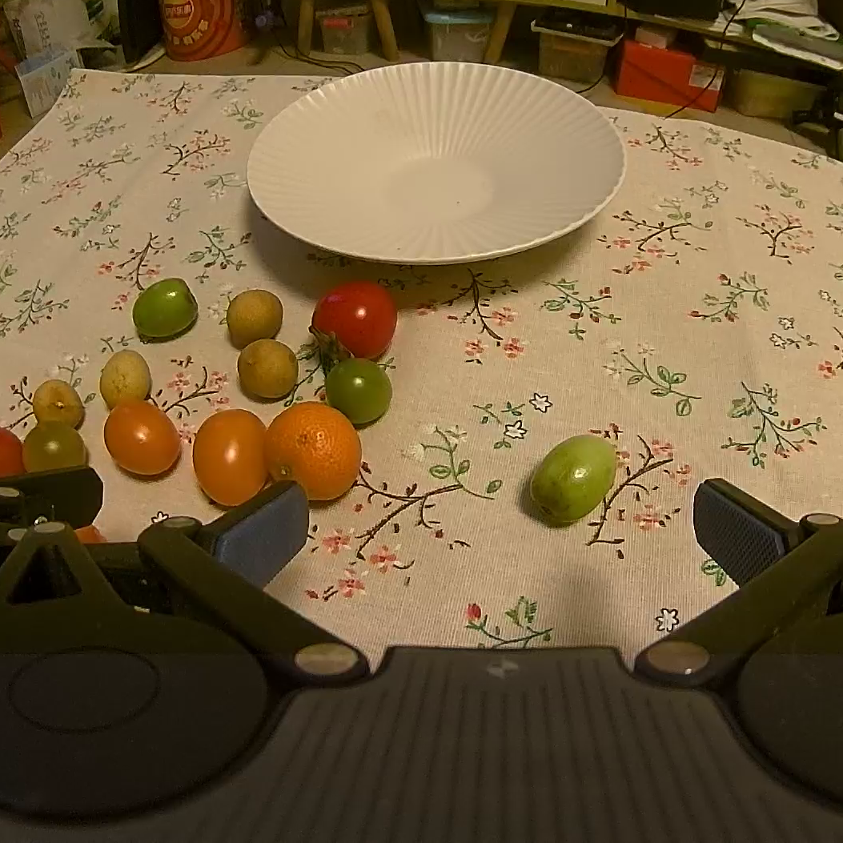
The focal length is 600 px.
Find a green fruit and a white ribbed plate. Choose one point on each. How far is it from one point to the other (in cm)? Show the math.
Green fruit: at (574, 475), depth ~ 21.1 cm
White ribbed plate: at (418, 162), depth ~ 36.3 cm
Offset across the image ~ 18.2 cm
Depth offset = 36.3 - 21.1 = 15.2 cm
Distance = sqrt(offset across the image**2 + depth offset**2) = sqrt(18.2**2 + 15.2**2) = 23.7 cm
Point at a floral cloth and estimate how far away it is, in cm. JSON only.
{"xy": [756, 320], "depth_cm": 29.1}
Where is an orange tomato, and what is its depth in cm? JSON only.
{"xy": [226, 443], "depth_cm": 20.9}
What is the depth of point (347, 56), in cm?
124.2
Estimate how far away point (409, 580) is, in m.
0.201
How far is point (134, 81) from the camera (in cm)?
44.4
